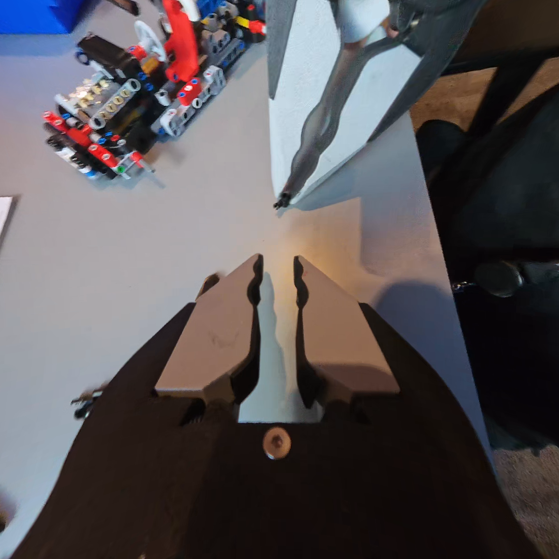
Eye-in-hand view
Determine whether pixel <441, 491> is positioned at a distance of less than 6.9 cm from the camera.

yes

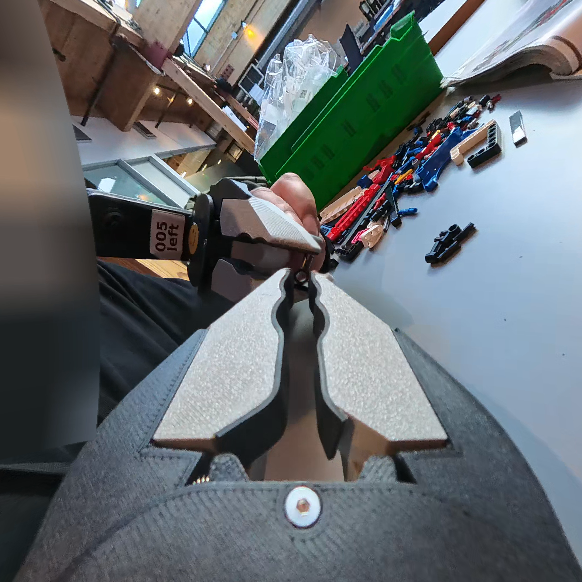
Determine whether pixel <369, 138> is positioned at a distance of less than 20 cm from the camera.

no

